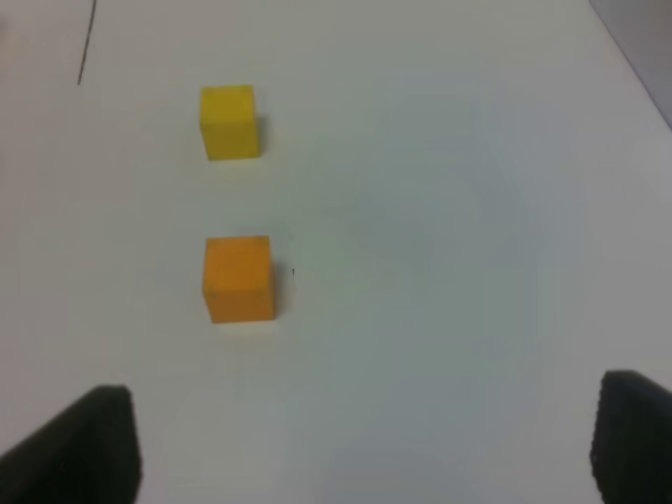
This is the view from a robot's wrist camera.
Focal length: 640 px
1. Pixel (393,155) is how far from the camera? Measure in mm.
512 mm
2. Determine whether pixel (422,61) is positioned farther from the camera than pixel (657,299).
yes
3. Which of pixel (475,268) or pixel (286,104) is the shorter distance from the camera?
pixel (475,268)
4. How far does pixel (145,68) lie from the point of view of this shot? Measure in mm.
583 mm
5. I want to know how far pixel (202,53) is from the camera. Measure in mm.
598 mm
